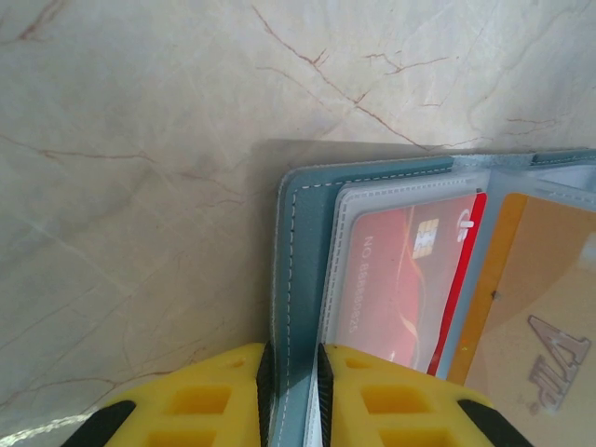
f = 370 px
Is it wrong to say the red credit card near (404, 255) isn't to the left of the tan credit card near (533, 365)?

Yes

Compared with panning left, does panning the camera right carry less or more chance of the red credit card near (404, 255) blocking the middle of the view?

More

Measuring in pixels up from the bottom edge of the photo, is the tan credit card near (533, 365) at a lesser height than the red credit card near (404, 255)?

Yes

